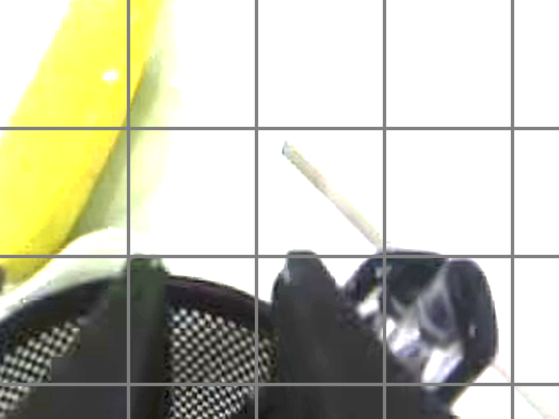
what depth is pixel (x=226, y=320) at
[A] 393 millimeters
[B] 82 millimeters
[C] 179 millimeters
C
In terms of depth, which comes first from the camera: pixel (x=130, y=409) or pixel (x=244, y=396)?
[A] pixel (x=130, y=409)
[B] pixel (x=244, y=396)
A
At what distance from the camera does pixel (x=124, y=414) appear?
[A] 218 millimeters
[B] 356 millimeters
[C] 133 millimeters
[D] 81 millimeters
D
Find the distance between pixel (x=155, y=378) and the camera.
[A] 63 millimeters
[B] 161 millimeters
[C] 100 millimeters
C
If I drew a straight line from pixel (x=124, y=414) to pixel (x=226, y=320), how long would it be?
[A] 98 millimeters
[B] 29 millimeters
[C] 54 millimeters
A
